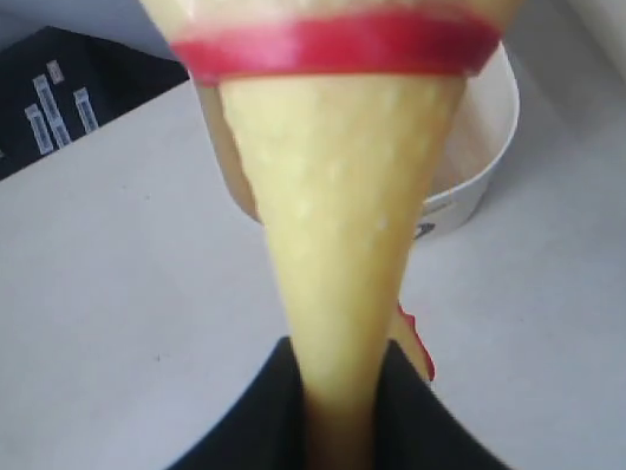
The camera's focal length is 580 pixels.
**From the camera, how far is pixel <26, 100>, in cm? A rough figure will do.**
Approximately 77 centimetres

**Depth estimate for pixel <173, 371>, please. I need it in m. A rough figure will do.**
Approximately 0.47 metres

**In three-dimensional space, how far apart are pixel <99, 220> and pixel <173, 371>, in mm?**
Approximately 149 millimetres

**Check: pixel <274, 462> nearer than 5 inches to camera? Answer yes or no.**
Yes

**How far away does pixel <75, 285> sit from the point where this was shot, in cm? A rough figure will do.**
Approximately 51 centimetres

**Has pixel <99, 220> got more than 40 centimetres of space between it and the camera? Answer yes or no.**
Yes

